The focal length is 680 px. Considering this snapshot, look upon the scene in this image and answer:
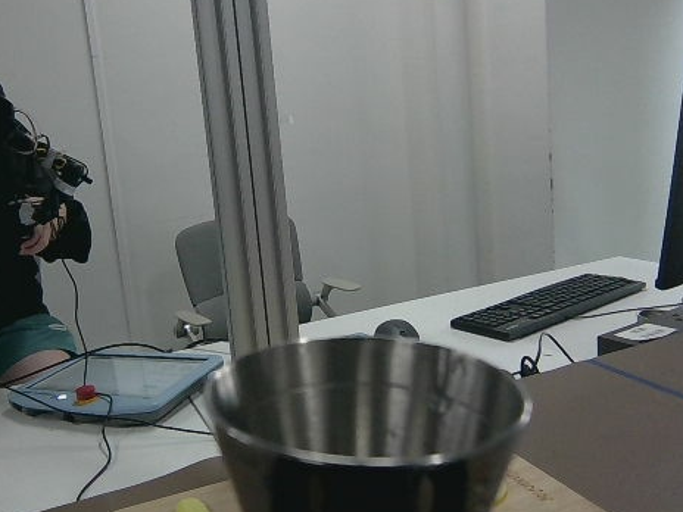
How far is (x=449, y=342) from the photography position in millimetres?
1252

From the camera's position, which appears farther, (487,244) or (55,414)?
(487,244)

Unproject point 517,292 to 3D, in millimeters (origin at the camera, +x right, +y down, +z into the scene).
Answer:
(385, 79, 1536)

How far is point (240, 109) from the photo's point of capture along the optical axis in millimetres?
587

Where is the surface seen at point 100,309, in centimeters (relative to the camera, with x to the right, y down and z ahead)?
(-87.2, 19.5, 243.5)

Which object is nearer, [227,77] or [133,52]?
[227,77]

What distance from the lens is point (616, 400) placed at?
0.721 metres

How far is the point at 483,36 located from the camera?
255.7 centimetres

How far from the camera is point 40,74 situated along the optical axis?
2.241 m

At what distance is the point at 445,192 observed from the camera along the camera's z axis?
281.1cm

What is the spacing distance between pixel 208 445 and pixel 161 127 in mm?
1759

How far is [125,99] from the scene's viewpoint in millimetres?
2377

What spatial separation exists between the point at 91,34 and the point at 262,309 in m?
2.017

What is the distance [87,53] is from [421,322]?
5.299 ft

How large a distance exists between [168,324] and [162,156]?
63.1cm

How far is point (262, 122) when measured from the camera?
59.9cm

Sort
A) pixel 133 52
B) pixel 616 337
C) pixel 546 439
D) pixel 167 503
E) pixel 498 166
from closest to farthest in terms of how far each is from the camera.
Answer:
pixel 167 503
pixel 546 439
pixel 616 337
pixel 133 52
pixel 498 166

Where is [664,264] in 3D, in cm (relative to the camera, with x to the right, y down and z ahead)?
(44.3, 1.1, 97.2)

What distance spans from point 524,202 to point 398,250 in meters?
0.649

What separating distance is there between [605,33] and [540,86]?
33.8 centimetres

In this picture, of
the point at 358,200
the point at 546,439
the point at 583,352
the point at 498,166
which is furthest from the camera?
the point at 358,200

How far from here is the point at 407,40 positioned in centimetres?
287.9
